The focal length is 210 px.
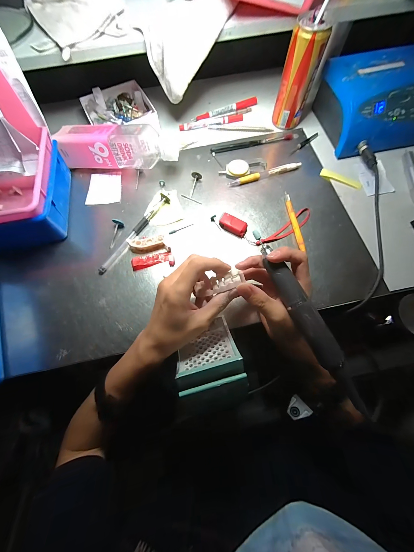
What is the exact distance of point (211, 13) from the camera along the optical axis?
0.323m

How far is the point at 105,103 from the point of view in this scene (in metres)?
0.435

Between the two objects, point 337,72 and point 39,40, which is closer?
point 39,40

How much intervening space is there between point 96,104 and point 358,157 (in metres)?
0.533

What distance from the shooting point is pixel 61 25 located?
32.1 cm

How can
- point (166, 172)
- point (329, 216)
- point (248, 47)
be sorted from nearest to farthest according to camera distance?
point (329, 216), point (166, 172), point (248, 47)

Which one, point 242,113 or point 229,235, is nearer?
point 229,235

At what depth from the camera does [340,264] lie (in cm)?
33.3

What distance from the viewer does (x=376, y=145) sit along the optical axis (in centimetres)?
39.6

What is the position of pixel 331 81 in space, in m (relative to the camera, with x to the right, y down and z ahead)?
(0.227, -0.356, 0.384)

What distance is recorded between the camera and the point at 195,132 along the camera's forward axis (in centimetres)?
43.4

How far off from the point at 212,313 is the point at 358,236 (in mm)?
291

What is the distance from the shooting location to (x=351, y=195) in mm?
377

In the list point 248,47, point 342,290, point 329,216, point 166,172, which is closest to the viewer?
point 342,290

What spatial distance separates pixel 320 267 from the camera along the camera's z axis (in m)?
0.330

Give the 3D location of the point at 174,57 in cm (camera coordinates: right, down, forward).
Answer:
(-5.2, -34.6, 33.2)

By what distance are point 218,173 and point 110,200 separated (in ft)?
0.667

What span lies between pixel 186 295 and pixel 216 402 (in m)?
0.255

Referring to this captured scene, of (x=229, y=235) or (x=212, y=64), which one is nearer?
(x=229, y=235)

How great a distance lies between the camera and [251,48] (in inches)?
17.75

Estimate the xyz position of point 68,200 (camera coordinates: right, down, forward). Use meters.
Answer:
(-0.242, -0.131, 0.366)

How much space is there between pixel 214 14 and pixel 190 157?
0.198 metres

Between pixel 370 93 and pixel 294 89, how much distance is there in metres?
0.125
